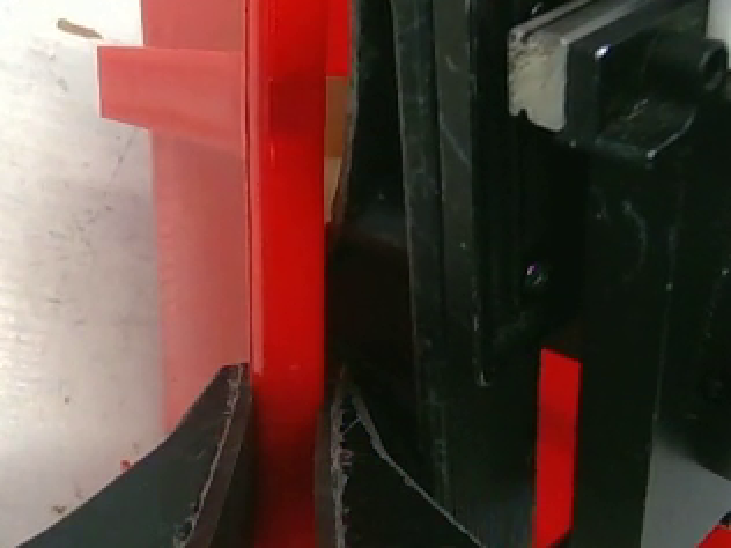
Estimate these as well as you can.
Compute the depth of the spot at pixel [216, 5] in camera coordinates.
Depth: 14.7 cm.
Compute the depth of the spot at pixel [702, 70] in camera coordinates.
Depth: 8.5 cm.
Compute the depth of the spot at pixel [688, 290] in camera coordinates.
Depth: 9.7 cm.
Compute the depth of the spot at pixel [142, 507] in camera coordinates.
Depth: 8.8 cm.
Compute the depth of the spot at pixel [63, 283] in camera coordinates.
Depth: 24.1 cm.
